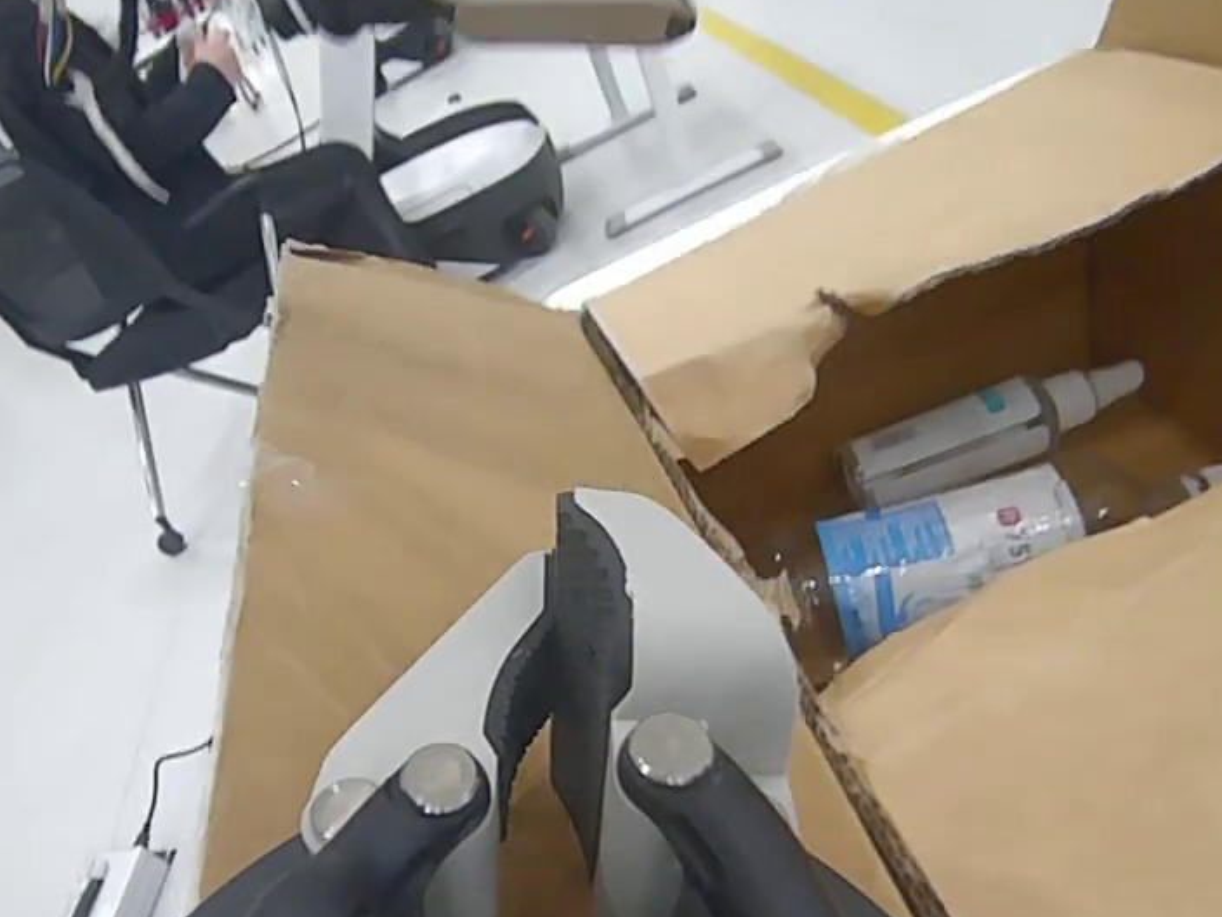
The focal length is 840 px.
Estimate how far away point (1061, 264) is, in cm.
34.7
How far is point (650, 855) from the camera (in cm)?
8.4
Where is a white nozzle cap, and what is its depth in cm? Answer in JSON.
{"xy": [1084, 395], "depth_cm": 35.1}
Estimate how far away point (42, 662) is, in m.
1.838
